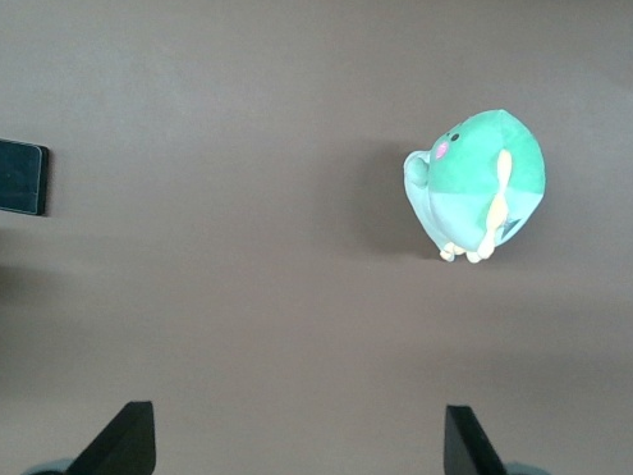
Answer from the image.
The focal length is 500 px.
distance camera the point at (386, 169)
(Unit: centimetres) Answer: approx. 59.3 centimetres
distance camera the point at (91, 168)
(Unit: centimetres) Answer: approx. 61.6 centimetres
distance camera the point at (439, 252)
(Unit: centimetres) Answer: approx. 60.1 centimetres
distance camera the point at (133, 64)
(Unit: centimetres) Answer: approx. 59.6 centimetres
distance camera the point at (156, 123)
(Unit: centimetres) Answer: approx. 60.4 centimetres
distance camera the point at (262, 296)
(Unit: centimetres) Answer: approx. 62.2 centimetres
